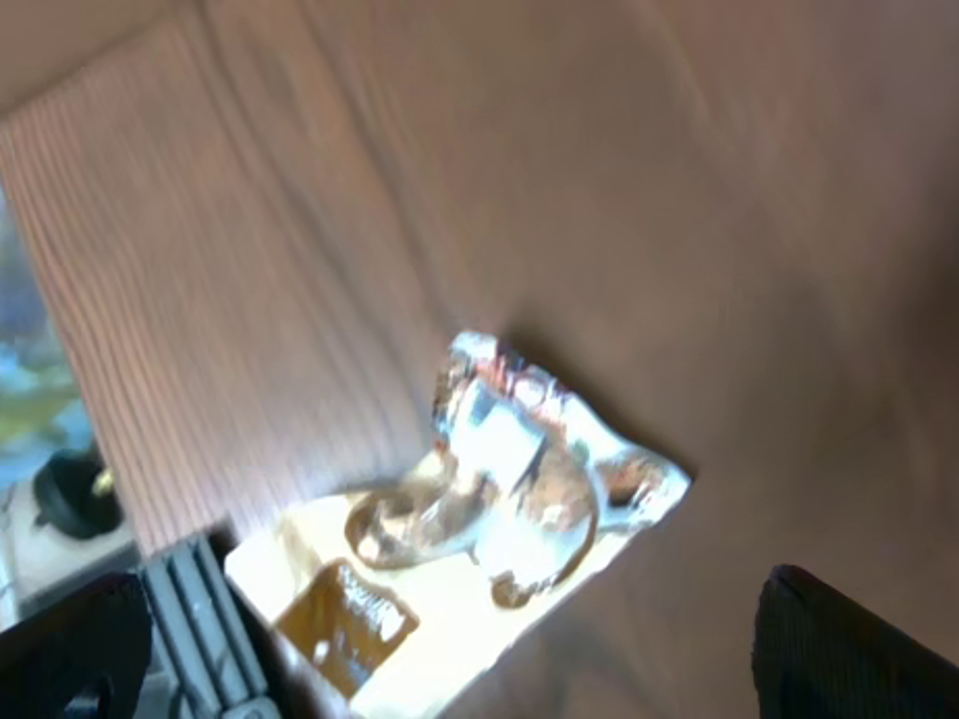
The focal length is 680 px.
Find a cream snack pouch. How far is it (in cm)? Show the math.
Location: (401, 574)
Endpoints: (311, 664), (585, 403)
Size in the image = √((585 − 311)² + (664 − 403)²) = 378 px
Physical size ≈ 21.7 cm
Depth = focal length × physical size / size in the image = 680 × 21.7 / 378 = 39.0 cm
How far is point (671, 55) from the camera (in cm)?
41.1
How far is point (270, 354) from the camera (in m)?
0.442
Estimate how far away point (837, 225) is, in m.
0.384
